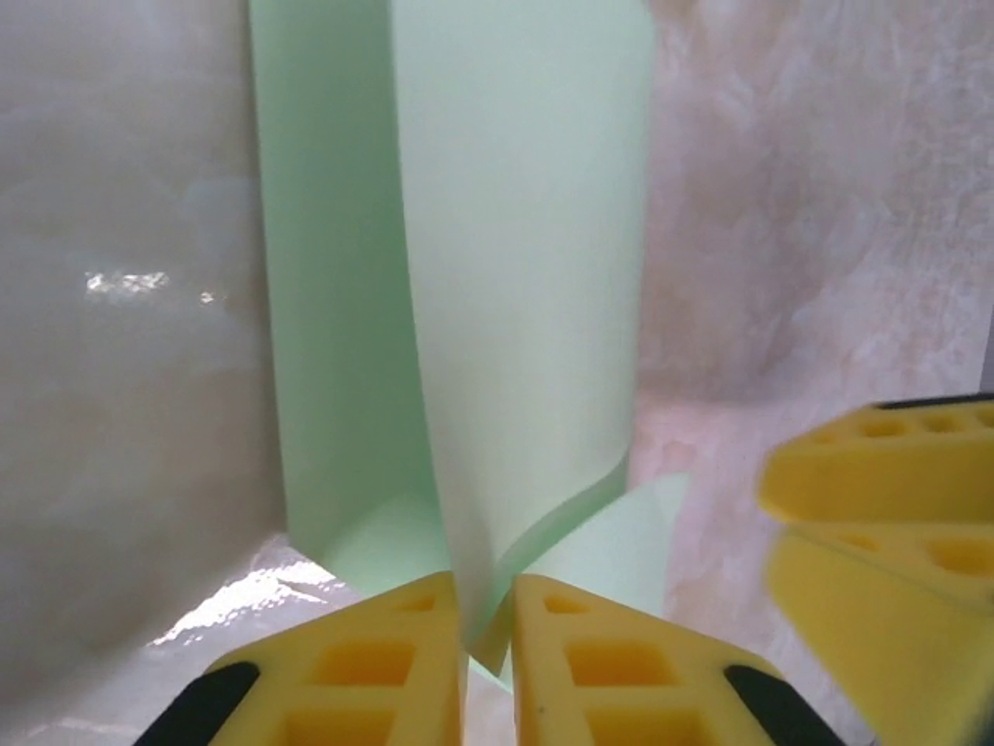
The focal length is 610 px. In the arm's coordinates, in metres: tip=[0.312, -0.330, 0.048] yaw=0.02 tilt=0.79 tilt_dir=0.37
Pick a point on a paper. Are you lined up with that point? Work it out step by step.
Paper: at (454, 148)
Spot straight below the gripper: (385, 537)
Gap right in the picture ≈ 0.017 m
Gap up in the picture ≈ 0.071 m
Picture right, in the arm's axes = (cos(yaw), sin(yaw)) = (cos(0.02), sin(0.02)) = (1.000, 0.020)
Picture up, in the arm's axes = (-sin(yaw), cos(yaw)) = (-0.020, 1.000)
Move = gap right × picture right + gap up × picture up = 0.017 × (1.000, 0.020) + 0.071 × (-0.020, 1.000) = (0.016, 0.071) m
New position = tip + move = (0.312, -0.330) + (0.016, 0.071) = (0.328, -0.259) m
Length of the move = √(0.016² + 0.071²) = 0.073 m
Lined up (within 0.02 m)? 0.073 ≥ 0.02, so no
